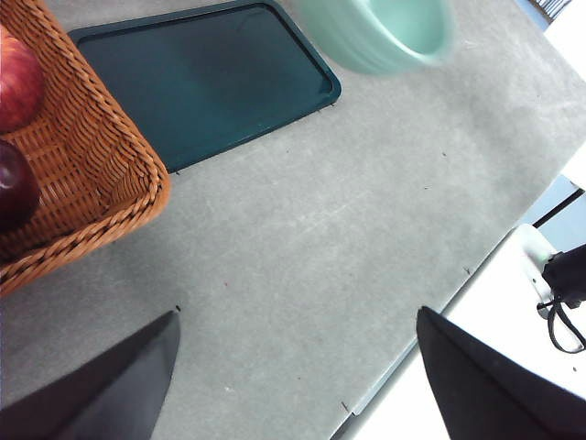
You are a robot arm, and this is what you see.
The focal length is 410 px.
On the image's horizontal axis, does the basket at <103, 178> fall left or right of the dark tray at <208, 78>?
Left

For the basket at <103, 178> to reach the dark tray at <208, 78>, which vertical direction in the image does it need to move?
Up

